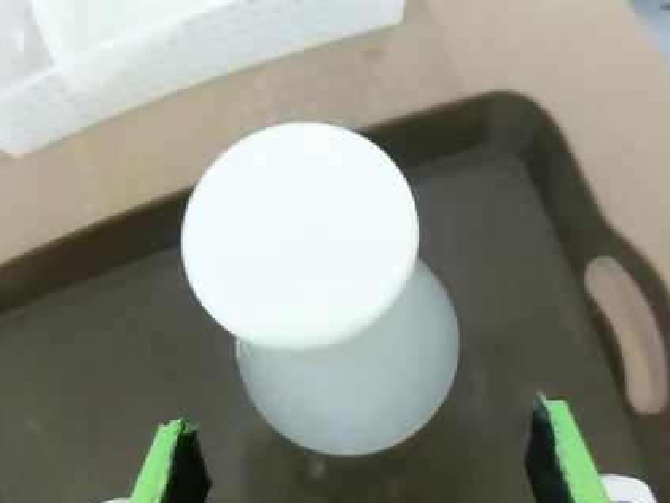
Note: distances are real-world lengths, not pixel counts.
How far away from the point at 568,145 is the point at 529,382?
124mm

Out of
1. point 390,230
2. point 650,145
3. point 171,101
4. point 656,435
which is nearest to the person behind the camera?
point 390,230

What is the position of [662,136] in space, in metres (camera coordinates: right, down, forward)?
(0.198, -0.073, 0.310)

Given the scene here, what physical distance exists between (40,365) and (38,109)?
14.9 cm

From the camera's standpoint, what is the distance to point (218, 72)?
339 millimetres

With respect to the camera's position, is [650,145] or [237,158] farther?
[650,145]

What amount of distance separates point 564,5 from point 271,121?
0.210m

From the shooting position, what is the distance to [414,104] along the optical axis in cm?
32.9

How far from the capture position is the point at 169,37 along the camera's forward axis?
28.7 centimetres

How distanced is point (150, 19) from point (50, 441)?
254 millimetres

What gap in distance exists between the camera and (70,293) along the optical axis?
31.1 cm

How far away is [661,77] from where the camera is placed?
1.058 feet

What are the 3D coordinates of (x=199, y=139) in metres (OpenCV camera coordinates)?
(-0.080, -0.067, 0.335)

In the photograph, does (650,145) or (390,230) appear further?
(650,145)

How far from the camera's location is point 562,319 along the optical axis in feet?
0.917

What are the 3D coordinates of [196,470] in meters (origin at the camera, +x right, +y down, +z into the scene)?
(-0.034, 0.052, 0.130)

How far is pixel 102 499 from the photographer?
275 mm

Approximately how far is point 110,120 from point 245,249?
10.69 inches

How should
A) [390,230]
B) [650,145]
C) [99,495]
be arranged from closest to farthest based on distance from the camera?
[390,230], [99,495], [650,145]

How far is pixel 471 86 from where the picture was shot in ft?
1.082

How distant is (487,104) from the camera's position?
0.294 m

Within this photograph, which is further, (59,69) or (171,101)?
(171,101)

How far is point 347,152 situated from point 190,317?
199 mm
